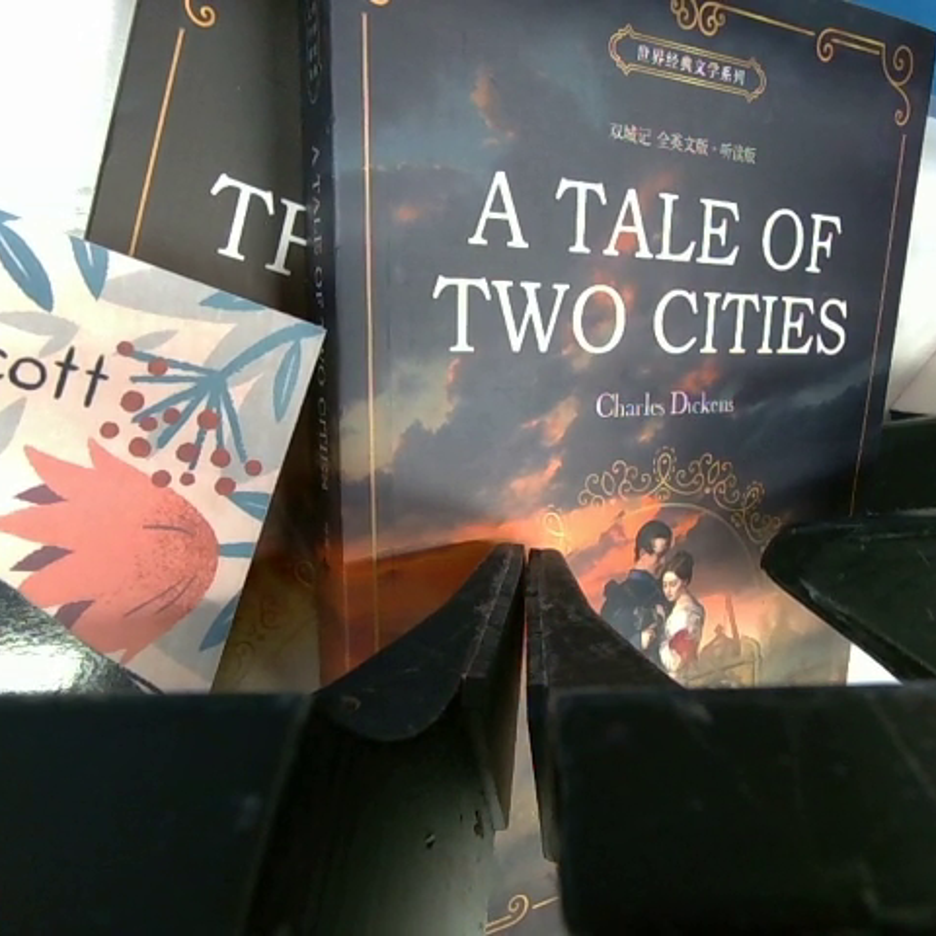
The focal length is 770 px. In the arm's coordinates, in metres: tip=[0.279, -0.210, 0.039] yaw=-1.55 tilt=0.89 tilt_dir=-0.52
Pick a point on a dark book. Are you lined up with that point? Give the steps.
Dark book: at (199, 158)
Spot straight below the gripper: (517, 559)
Error right in the picture ≈ -0.050 m
Error up in the picture ≈ 0.073 m
Picture right, in the arm's axes = (cos(yaw), sin(yaw)) = (cos(-1.55), sin(-1.55)) = (0.021, -1.000)
Picture up, in the arm's axes = (-sin(yaw), cos(yaw)) = (1.000, 0.021)
Move = error right × picture right + error up × picture up = -0.050 × (0.021, -1.000) + 0.073 × (1.000, 0.021) = (0.072, 0.052) m
New position = tip + move = (0.279, -0.210) + (0.072, 0.052) = (0.351, -0.158) m
Distance to move = √(0.072² + 0.052²) = 0.089 m
Lined up (within 0.02 m)? 0.089 ≥ 0.02, so no
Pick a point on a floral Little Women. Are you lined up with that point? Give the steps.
Floral Little Women: at (61, 490)
Spot straight below the gripper: (517, 559)
Error right in the picture ≈ -0.075 m
Error up in the picture ≈ 0.023 m
Picture right, in the arm's axes = (cos(yaw), sin(yaw)) = (cos(-1.55), sin(-1.55)) = (0.021, -1.000)
Picture up, in the arm's axes = (-sin(yaw), cos(yaw)) = (1.000, 0.021)
Move = error right × picture right + error up × picture up = -0.075 × (0.021, -1.000) + 0.023 × (1.000, 0.021) = (0.021, 0.075) m
New position = tip + move = (0.279, -0.210) + (0.021, 0.075) = (0.300, -0.135) m
Distance to move = √(0.021² + 0.075²) = 0.078 m
Lined up (within 0.02 m)? 0.078 ≥ 0.02, so no
